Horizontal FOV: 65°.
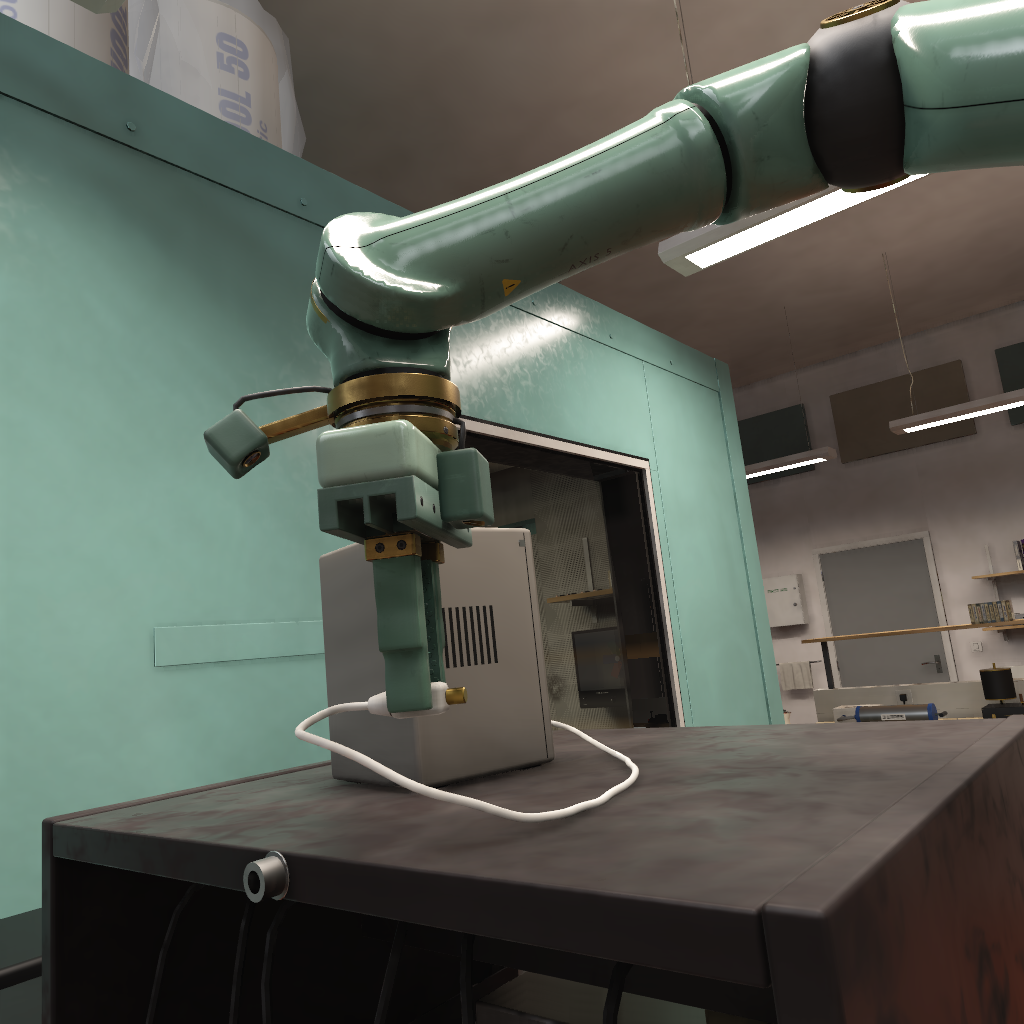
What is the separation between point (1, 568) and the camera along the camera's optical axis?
3.678 ft

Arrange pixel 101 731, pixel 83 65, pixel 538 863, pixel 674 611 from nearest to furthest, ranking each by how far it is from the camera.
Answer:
pixel 538 863, pixel 101 731, pixel 83 65, pixel 674 611

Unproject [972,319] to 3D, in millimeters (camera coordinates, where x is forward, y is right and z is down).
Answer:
(6752, 3883, -1623)

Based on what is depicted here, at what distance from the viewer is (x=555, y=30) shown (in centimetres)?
317.5

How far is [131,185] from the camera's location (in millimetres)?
1387

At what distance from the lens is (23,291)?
3.987 feet

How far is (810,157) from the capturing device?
438mm

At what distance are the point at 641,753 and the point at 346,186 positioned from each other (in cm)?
157.3

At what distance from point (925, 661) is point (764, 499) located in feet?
6.61

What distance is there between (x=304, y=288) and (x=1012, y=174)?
4669 millimetres

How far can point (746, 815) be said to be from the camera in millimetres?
352

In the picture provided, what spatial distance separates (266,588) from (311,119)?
284.6 centimetres

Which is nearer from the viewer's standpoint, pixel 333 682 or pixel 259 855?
pixel 259 855

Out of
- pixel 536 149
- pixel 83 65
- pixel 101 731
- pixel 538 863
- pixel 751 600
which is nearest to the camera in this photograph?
pixel 538 863

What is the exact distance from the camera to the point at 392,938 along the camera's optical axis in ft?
2.12

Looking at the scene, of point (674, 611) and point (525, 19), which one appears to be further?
point (525, 19)

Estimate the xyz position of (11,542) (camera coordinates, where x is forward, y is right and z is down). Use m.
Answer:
(1.137, -0.711, 0.043)

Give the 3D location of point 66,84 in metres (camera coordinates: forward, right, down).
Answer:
(1.327, -0.738, -0.708)

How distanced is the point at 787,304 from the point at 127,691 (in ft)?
19.31

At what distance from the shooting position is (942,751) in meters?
0.46

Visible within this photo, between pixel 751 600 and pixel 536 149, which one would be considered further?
pixel 536 149

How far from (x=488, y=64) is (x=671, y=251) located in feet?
4.72

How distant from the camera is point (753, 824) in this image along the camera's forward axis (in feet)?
1.10
